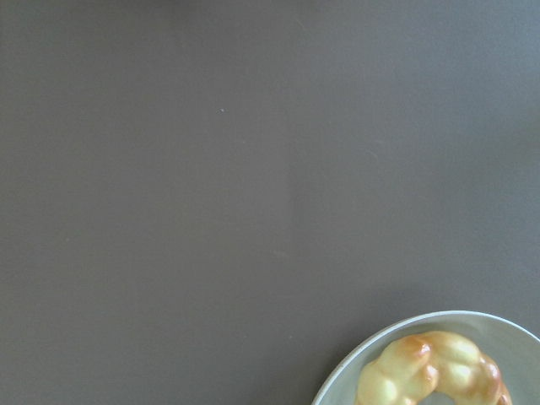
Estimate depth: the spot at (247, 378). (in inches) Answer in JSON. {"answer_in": 9.7}
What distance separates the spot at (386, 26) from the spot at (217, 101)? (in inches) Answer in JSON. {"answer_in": 5.1}
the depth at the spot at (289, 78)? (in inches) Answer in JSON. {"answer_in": 10.3}
